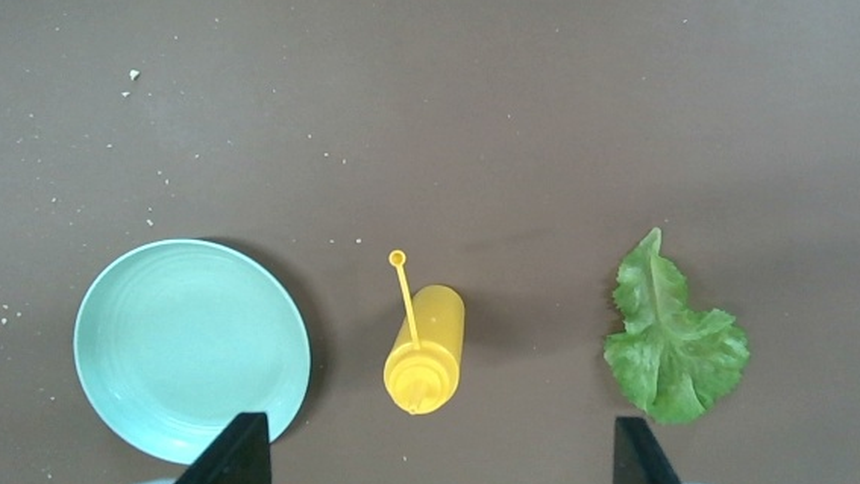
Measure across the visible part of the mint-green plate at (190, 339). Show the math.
True span ~ 19.5 cm
Edge pixels: (79, 379), (299, 316)
Span in the image = sqrt((299 - 79)**2 + (379 - 316)**2) = 229 px
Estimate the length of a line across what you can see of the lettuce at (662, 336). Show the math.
True span ~ 13.7 cm
Edge pixels: (617, 283), (715, 399)
Span in the image = sqrt((715 - 617)**2 + (399 - 283)**2) = 152 px
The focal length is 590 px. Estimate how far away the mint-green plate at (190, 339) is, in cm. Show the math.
Depth = focal length * true span / span in the image = 590 * 19.5 / 229 = 50.2 cm
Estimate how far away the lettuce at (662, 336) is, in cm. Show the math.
Depth = focal length * true span / span in the image = 590 * 13.7 / 152 = 53.2 cm
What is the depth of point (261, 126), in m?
0.483
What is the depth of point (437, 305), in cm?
44.6
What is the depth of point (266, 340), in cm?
50.5
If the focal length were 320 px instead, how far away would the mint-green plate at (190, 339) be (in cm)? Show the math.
Depth = focal length * true span / span in the image = 320 * 19.5 / 229 = 27.2 cm
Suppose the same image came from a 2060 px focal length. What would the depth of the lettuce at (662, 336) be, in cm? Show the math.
Depth = focal length * true span / span in the image = 2060 * 13.7 / 152 = 185.7 cm
